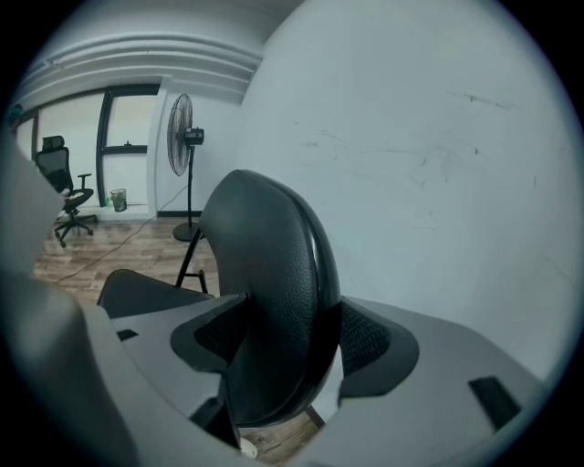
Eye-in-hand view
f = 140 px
how far away is pixel (345, 164) from the camera in this shot
[cm] Answer in a sentence.
By my estimate, pixel (345, 164) is 28.0 centimetres from the camera.
how far away is pixel (322, 217) from the camera in this shot
[cm] Answer in a sentence.
By my estimate, pixel (322, 217) is 34.2 centimetres from the camera.
how far away is pixel (402, 227) from the camera in this shot
[cm] Answer in a sentence.
By my estimate, pixel (402, 227) is 19.3 centimetres from the camera.
how far away is pixel (350, 182) from the camera in this shot
[cm] Answer in a sentence.
By my estimate, pixel (350, 182) is 27.3 centimetres from the camera.
how far away is pixel (375, 149) from the camera in this shot
[cm] Answer in a sentence.
By my estimate, pixel (375, 149) is 22.0 centimetres from the camera.
